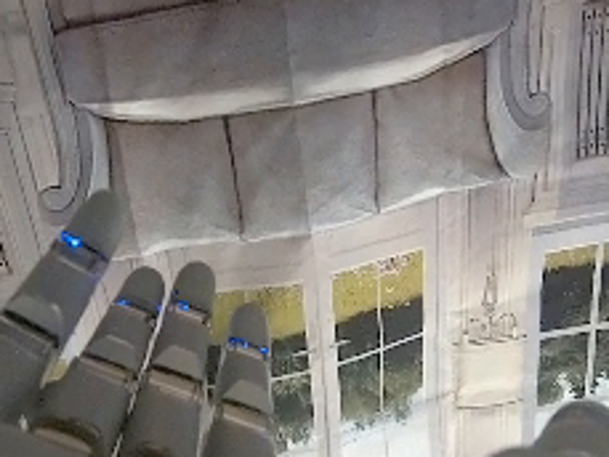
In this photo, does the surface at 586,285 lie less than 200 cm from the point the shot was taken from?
yes
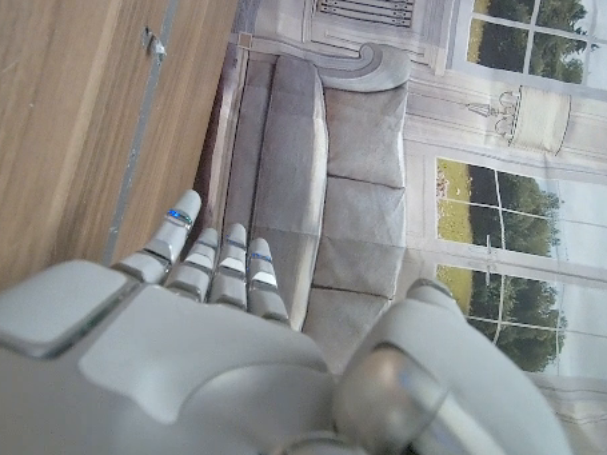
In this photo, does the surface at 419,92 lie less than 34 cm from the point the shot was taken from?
no
